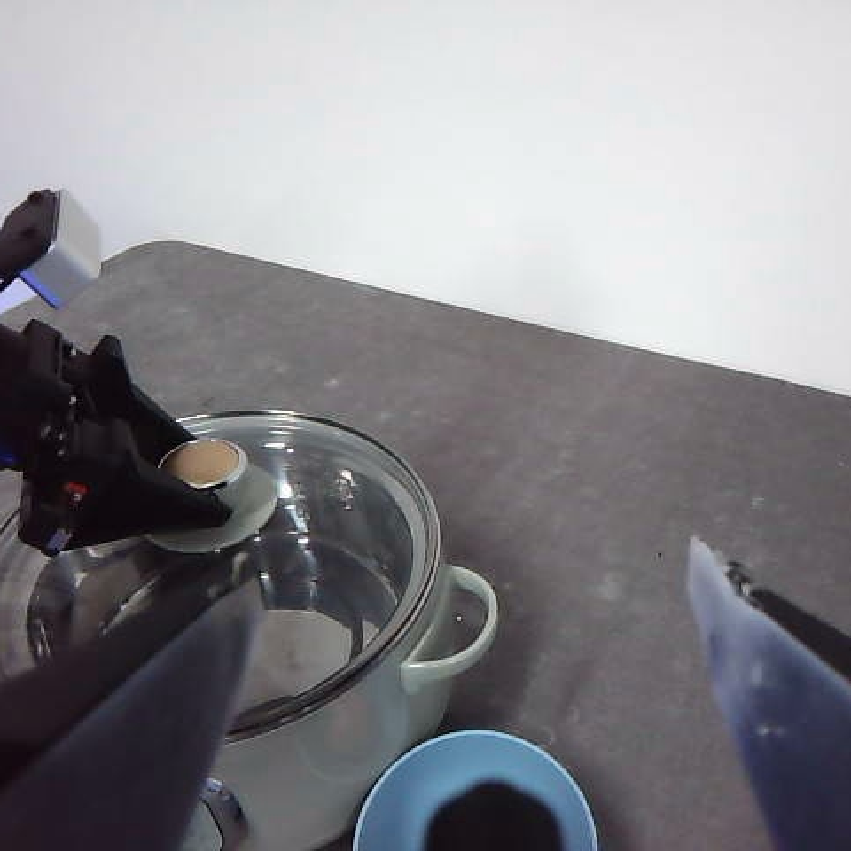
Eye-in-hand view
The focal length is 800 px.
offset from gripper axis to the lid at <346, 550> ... Left: 86 mm; down: 193 mm.
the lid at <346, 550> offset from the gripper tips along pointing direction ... 340 mm.
